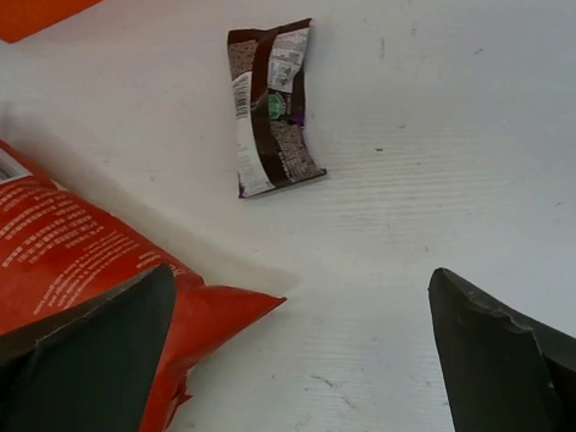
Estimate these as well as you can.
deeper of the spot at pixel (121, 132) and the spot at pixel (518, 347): spot at pixel (121, 132)
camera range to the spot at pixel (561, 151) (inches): 11.6
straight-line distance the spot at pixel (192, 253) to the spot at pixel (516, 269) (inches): 8.7
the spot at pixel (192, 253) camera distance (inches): 13.7
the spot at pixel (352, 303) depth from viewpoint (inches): 12.6
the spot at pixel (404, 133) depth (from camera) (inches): 12.5
